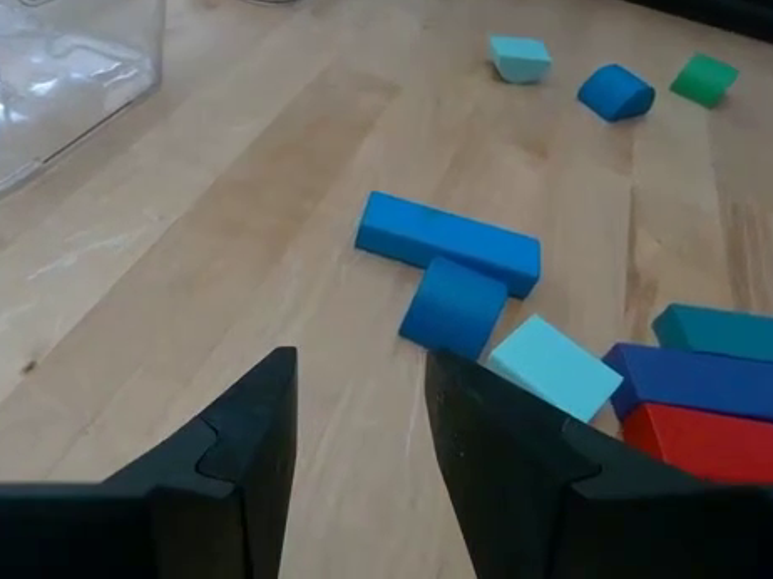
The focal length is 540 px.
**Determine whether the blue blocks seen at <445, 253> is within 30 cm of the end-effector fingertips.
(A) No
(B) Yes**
(B)

